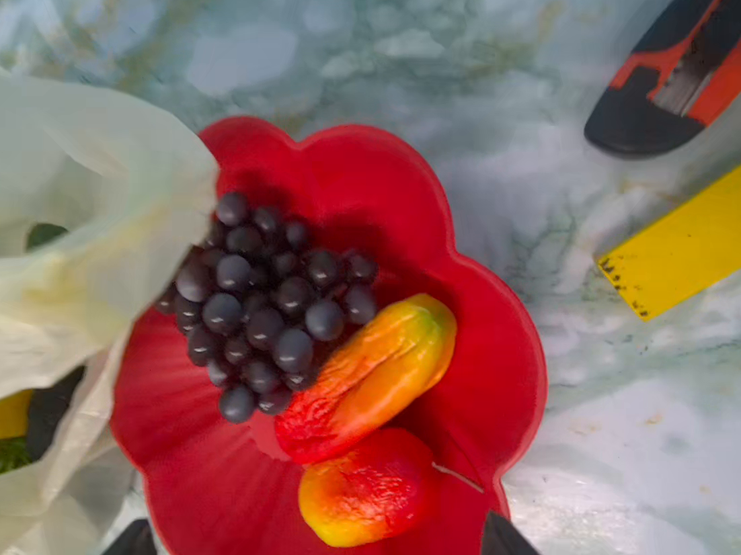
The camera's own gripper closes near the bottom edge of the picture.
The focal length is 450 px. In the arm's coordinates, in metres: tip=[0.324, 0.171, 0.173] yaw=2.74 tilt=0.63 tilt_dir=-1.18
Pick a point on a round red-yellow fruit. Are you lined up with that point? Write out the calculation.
Round red-yellow fruit: pixel (364, 496)
Where the gripper would land if it went straight down: (446, 382)
Offset right in the image ~ -0.032 m
Offset up in the image ~ -0.048 m
Image right, in the arm's axes = (cos(yaw), sin(yaw)) = (cos(2.74), sin(2.74)) = (-0.920, 0.391)
Image up, in the arm's axes = (-sin(yaw), cos(yaw)) = (-0.391, -0.920)
Move = offset right * image right + offset up * image up = -0.032 * (-0.920, 0.391) + (-0.048) * (-0.391, -0.920) = (0.048, 0.032) m
Target = tip + move = (0.324, 0.171) + (0.048, 0.032) = (0.372, 0.203) m
Distance to move = sqrt(0.048**2 + 0.032**2) = 0.058 m
Lined up (within 0.02 m)? 0.058 >= 0.02, so no
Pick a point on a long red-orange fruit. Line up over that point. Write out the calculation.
Long red-orange fruit: pixel (368, 373)
Where the gripper would land if it went straight down: (446, 382)
Offset right in the image ~ -0.031 m
Offset up in the image ~ 0.006 m
Image right, in the arm's axes = (cos(yaw), sin(yaw)) = (cos(2.74), sin(2.74)) = (-0.920, 0.391)
Image up, in the arm's axes = (-sin(yaw), cos(yaw)) = (-0.391, -0.920)
Move = offset right * image right + offset up * image up = -0.031 * (-0.920, 0.391) + 0.006 * (-0.391, -0.920) = (0.026, -0.018) m
Target = tip + move = (0.324, 0.171) + (0.026, -0.018) = (0.350, 0.153) m
Distance to move = sqrt(0.026**2 + (-0.018)**2) = 0.032 m
Lined up before the move (within 0.02 m)? 0.032 >= 0.02, so no
